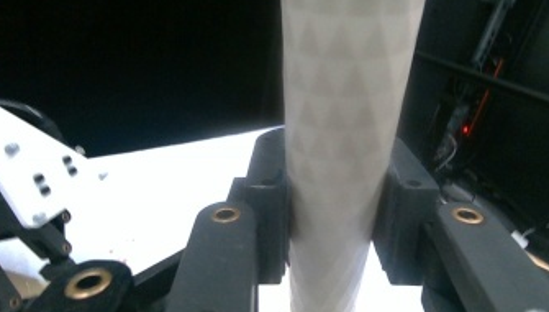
Comparing how far pixel (35, 214) and pixel (520, 110) are from the camera, the farther is pixel (520, 110).
Comparing how far pixel (84, 68) and pixel (502, 25) are from the camera, the farther is pixel (502, 25).
Comparing how far pixel (156, 153) and pixel (467, 186) are from the camera, the farther is pixel (467, 186).
The photo places pixel (133, 28) at a depth of forty-one inches.
Going straight from pixel (467, 186) to pixel (502, 25) covers thirty-three inches.
